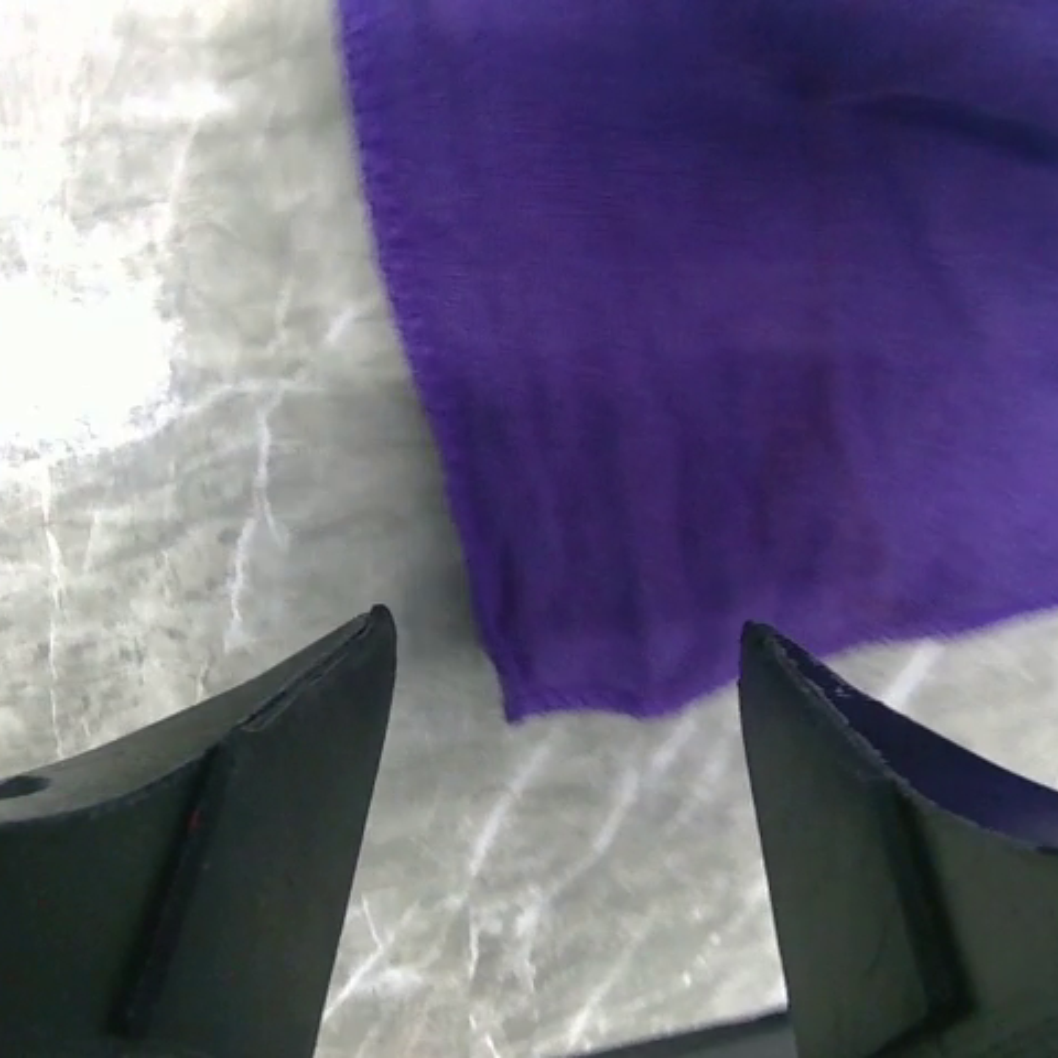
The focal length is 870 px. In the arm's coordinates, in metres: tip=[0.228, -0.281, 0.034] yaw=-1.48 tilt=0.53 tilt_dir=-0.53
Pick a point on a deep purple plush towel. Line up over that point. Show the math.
Deep purple plush towel: at (834, 320)
Going straight down, the gripper lands at: (534, 581)
Offset right in the picture ≈ 0.057 m
Offset up in the picture ≈ 0.047 m
Picture right, in the arm's axes = (cos(yaw), sin(yaw)) = (cos(-1.48), sin(-1.48)) = (0.091, -0.996)
Picture up, in the arm's axes = (-sin(yaw), cos(yaw)) = (0.996, 0.091)
Move = offset right × picture right + offset up × picture up = 0.057 × (0.091, -0.996) + 0.047 × (0.996, 0.091) = (0.052, -0.052) m
New position = tip + move = (0.228, -0.281) + (0.052, -0.052) = (0.280, -0.333) m
Length of the move = √(0.052² + (-0.052)²) = 0.074 m
Lined up already (within 0.02 m)? 0.074 ≥ 0.02, so no
